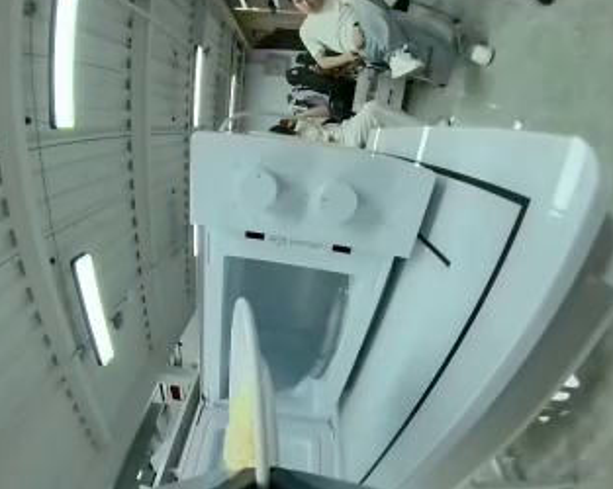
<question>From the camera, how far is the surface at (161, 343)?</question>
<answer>396.9 centimeters</answer>
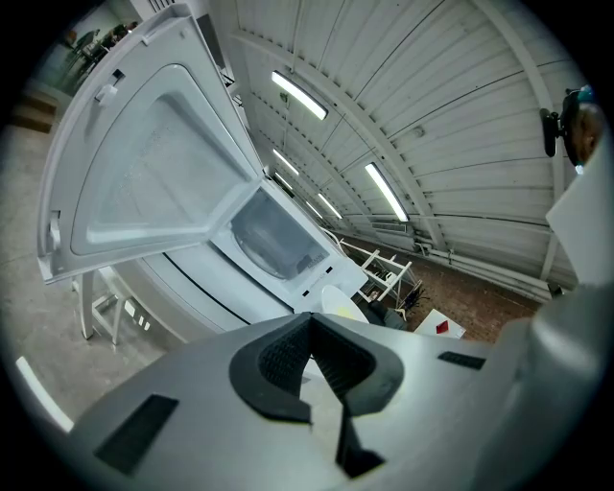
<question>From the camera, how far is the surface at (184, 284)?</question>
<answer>20.6 centimeters</answer>
